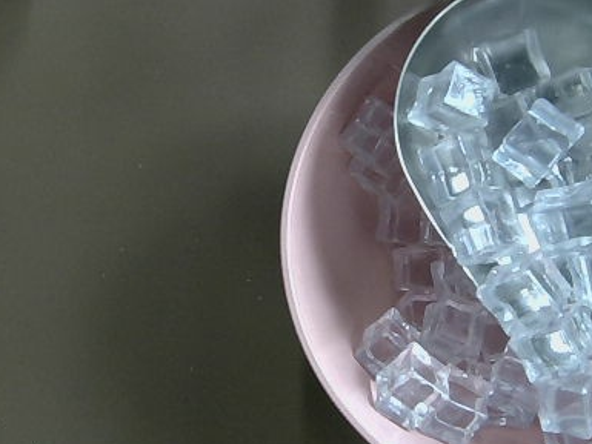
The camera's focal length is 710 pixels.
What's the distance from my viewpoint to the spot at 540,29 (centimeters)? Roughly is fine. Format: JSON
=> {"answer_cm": 26}
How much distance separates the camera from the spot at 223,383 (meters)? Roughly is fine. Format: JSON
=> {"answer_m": 0.35}
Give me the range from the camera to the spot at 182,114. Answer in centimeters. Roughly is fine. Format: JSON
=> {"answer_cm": 38}
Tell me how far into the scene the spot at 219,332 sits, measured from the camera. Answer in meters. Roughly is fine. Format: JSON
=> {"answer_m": 0.36}
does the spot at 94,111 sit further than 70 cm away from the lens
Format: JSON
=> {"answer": false}
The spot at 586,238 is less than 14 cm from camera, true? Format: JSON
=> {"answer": false}
